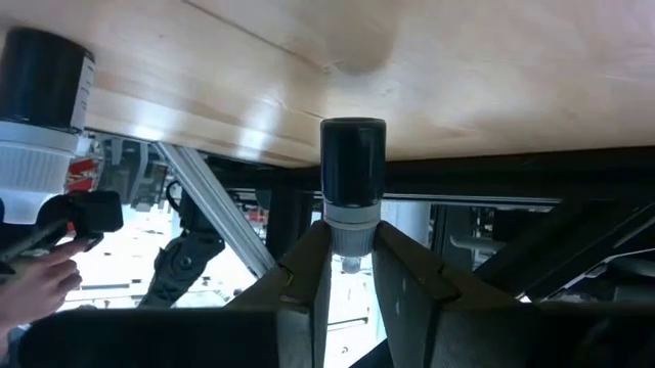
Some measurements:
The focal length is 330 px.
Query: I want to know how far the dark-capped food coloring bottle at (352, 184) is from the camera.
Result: ~0.098 m.
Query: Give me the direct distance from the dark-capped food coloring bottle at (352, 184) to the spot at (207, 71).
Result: ~0.054 m.
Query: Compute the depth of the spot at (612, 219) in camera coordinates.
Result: ~0.132 m.
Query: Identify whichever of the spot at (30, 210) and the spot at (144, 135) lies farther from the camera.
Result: The spot at (144, 135).
